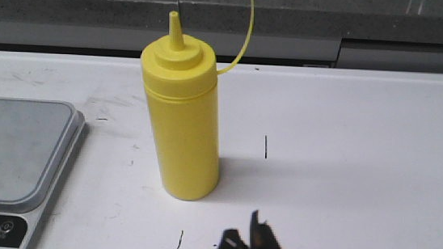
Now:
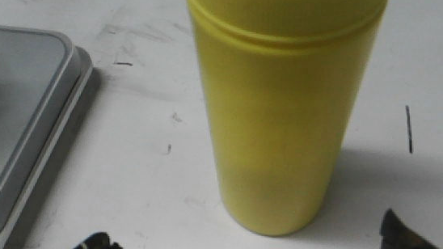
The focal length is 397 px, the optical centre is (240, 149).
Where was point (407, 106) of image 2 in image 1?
[265, 135]
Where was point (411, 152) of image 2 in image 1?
[266, 158]
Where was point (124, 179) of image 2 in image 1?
[107, 179]
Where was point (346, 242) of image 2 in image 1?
[229, 201]
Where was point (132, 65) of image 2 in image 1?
[107, 119]
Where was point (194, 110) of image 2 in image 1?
[146, 142]
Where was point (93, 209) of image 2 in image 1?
[89, 195]
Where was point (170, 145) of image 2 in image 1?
[132, 161]
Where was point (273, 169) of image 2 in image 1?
[183, 153]
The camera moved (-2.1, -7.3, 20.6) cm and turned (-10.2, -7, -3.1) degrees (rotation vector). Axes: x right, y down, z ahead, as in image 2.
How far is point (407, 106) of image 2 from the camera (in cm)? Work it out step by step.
In image 1: (265, 135)
Lens distortion: small
With the camera's turn undone = (265, 135) rotated by (10.2, 7, 3.1) degrees = (318, 65)
Parallax in x = 318 - 407 = -89 px
Pixels from centre = 318 - 240 = 78 px
Depth = (focal length * move right - pixels from centre * move ahead) / parallax = (397 * (-2.1) - 78 * 20.6) / (-89) = (-833.7 - 1606.8) / (-89) = -2440.5 / (-89) = 27.4 cm
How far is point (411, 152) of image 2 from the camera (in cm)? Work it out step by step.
In image 1: (266, 158)
Lens distortion: small
With the camera's turn undone = (266, 158) rotated by (10.2, 7, 3.1) degrees = (317, 89)
Parallax in x = 317 - 411 = -94 px
Pixels from centre = 317 - 240 = 77 px
Depth = (focal length * move right - pixels from centre * move ahead) / parallax = (397 * (-2.1) - 77 * 20.6) / (-94) = (-833.7 - 1586.2) / (-94) = -2419.9 / (-94) = 25.7 cm
